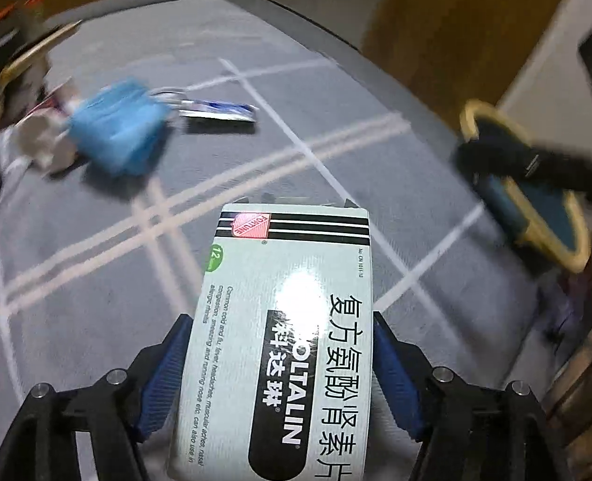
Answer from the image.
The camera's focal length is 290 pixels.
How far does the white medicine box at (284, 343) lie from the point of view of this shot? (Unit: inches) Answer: 3.8 inches.
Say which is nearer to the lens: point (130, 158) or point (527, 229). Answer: Point (130, 158).
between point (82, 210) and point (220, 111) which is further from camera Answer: Point (220, 111).
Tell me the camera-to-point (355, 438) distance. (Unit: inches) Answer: 3.0 inches.
